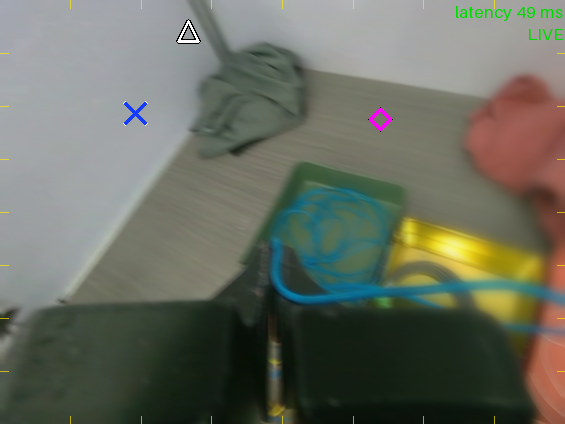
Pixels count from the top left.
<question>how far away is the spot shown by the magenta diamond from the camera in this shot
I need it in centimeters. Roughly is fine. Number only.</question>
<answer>63</answer>
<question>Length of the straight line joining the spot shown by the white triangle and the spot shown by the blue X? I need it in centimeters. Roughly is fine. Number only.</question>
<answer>21</answer>
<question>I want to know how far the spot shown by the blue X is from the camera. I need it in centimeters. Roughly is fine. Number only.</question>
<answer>70</answer>
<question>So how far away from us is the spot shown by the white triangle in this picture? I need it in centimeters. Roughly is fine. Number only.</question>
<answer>74</answer>
